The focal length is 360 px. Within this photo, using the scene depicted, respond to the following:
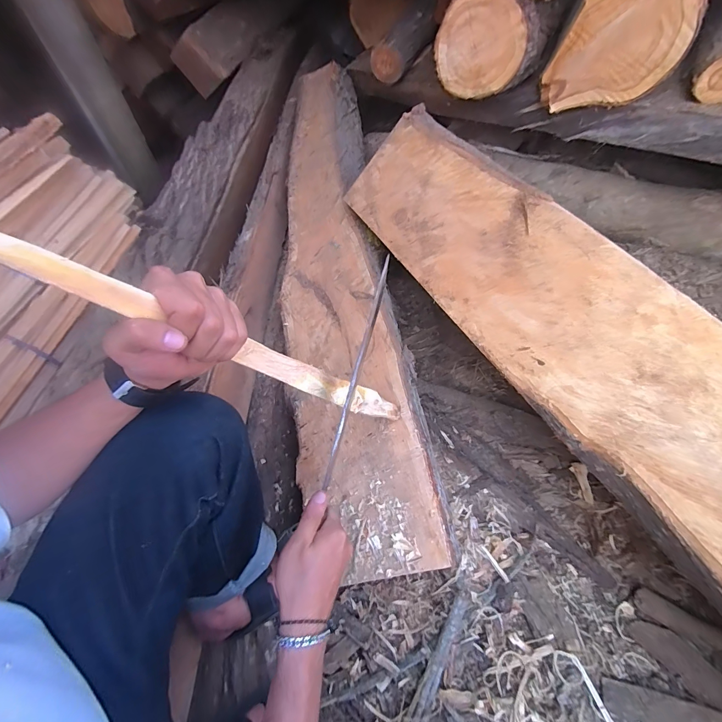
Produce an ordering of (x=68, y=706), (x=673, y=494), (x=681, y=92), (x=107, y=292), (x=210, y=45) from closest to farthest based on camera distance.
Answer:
(x=107, y=292)
(x=68, y=706)
(x=673, y=494)
(x=681, y=92)
(x=210, y=45)

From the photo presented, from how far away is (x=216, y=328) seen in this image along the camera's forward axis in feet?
0.861

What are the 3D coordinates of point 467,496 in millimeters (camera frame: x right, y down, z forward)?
(238, 303, 798)

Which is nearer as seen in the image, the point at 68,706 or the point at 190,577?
the point at 68,706

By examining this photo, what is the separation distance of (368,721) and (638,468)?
651mm

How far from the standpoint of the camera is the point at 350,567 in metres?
0.621

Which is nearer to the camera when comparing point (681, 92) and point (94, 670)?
point (94, 670)

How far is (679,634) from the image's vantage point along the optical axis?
65.0 cm

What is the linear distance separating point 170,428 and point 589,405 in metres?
0.611

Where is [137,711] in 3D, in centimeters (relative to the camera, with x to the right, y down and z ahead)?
(-22.8, 35.7, 36.5)

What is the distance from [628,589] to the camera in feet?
2.275

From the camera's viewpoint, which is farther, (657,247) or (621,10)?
(657,247)

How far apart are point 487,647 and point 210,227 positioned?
117.6cm

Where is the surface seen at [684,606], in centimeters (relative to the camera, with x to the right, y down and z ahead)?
(61.6, 46.9, 68.1)

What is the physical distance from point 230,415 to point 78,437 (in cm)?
13.1

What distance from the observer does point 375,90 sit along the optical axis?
134.1cm

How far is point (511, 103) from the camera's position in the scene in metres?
0.956

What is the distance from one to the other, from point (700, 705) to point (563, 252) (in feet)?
2.628

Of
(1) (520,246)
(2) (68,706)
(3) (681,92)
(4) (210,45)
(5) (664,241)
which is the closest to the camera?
(2) (68,706)

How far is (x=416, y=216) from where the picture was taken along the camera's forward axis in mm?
818

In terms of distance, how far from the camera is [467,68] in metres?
0.843

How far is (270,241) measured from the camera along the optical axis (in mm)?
1073

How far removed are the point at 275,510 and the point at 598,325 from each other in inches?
27.75
